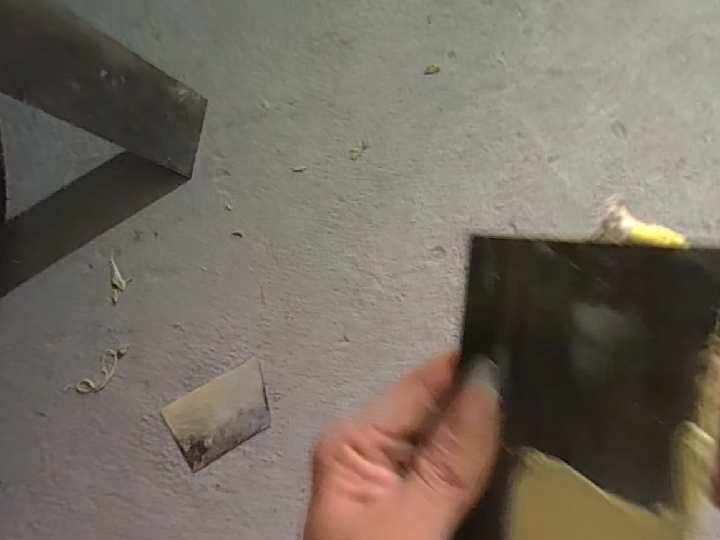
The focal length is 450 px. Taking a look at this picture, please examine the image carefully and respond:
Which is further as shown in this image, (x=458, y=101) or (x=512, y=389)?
(x=458, y=101)

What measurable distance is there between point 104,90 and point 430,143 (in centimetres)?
34.5

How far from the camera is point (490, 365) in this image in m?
0.152

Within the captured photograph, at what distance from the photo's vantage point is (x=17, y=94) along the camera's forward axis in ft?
1.317

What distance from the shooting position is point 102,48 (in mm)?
443

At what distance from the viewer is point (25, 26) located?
1.288 feet

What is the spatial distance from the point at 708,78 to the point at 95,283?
73.4 cm

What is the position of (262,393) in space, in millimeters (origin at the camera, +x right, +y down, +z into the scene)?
(-102, 130, 472)

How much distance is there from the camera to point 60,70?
0.418m

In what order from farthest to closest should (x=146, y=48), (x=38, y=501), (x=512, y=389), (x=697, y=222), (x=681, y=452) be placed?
(x=146, y=48) > (x=697, y=222) > (x=38, y=501) > (x=512, y=389) > (x=681, y=452)

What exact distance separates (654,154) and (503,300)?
48.1cm

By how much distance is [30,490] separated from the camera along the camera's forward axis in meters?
0.450

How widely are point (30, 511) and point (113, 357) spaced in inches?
6.43

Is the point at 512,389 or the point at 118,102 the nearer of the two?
the point at 512,389

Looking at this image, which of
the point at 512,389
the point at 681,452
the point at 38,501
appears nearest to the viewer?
the point at 681,452

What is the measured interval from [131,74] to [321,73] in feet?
0.676

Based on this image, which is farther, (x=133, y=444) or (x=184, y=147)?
(x=184, y=147)

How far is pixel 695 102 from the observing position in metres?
0.521

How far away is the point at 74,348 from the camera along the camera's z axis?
471mm

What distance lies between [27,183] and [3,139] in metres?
0.050

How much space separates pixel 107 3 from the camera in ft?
1.873

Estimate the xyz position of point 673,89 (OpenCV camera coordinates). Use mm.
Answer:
(363, -209, 522)

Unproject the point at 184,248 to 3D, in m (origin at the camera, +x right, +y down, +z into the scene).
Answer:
(-0.198, -0.024, 0.508)
